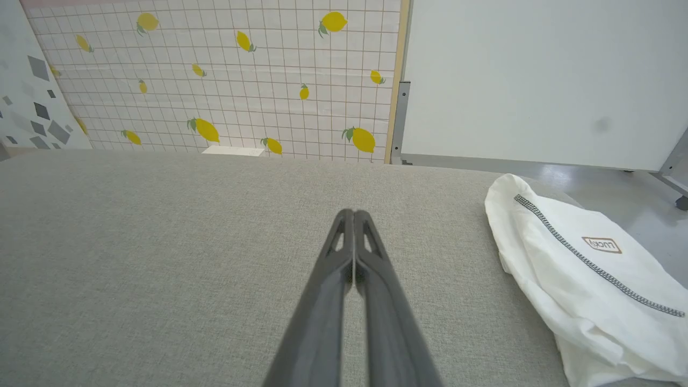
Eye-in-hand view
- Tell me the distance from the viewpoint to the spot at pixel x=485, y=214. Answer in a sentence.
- From where the picture was taken, the spot at pixel x=485, y=214 is about 33.8 cm away.
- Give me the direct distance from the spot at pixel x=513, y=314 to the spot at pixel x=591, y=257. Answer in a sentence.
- The distance separating the spot at pixel x=513, y=314 and the spot at pixel x=591, y=257 is roughly 13.1 cm.
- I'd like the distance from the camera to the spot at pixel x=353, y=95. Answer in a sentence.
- The z-distance from the camera to the spot at pixel x=353, y=95 is 86.8 cm.
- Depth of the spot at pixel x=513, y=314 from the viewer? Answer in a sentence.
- From the look of it, the spot at pixel x=513, y=314 is 22.2 cm from the camera.
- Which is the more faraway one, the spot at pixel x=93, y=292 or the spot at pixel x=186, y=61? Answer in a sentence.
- Of the spot at pixel x=93, y=292 and the spot at pixel x=186, y=61, the more distant from the viewpoint is the spot at pixel x=186, y=61.
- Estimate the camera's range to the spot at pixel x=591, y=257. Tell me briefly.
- The spot at pixel x=591, y=257 sits 27.0 cm from the camera.
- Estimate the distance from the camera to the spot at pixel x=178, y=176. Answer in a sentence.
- Relative to the camera, the spot at pixel x=178, y=176 sits at a depth of 40.0 cm.
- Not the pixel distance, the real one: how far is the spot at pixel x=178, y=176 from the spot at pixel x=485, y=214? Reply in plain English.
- Straight-line distance, the spot at pixel x=178, y=176 to the spot at pixel x=485, y=214: 44.0 cm.
